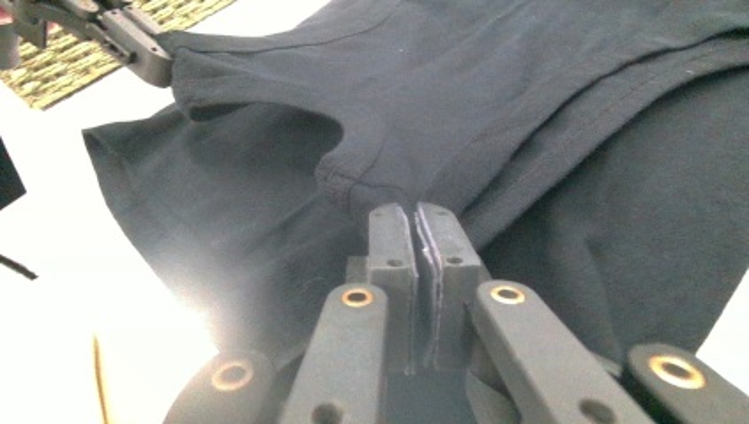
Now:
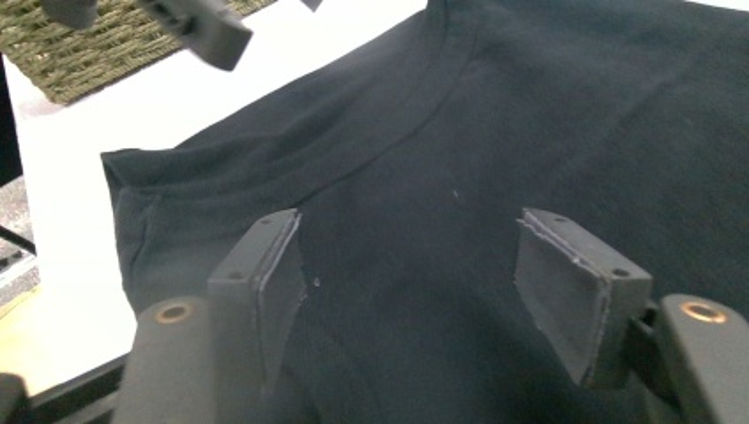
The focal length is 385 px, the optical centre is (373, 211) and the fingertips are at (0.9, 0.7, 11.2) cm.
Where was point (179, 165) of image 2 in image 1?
[143, 127]
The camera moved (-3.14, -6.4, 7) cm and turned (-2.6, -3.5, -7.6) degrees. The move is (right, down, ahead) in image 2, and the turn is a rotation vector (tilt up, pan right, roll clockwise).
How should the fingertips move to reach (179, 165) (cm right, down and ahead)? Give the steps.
Same point in image 1: (143, 127)
Lens distortion: small
Without the rotation = (143, 127) rotated by (2.6, 3.5, 7.6) degrees = (185, 84)
Shift in y = 84 - 165 = -81 px
Pixels from centre = 84 - 211 = -127 px
Depth = (focal length * move down - pixels from centre * move ahead) / shift = (385 * (-6.4) - (-127) * 7) / (-81) = (-2464 - (-889)) / (-81) = -1575 / (-81) = 19.4 cm
Right of the camera = (x - centre x) * depth / focal length = (179 - 373) * 19.4 / 385 = -9.8 cm
Down from the camera = (y - centre y) * depth / focal length = (165 - 211) * 19.4 / 385 = -2.3 cm
From the fingertips = (right, down, depth) - fingertips = (-9.8, -2.3, 19.4) - (0.9, 0.7, 11.2) = (-10.7, -3.0, 8.2) cm
Would the fingertips close on that exact spot? no
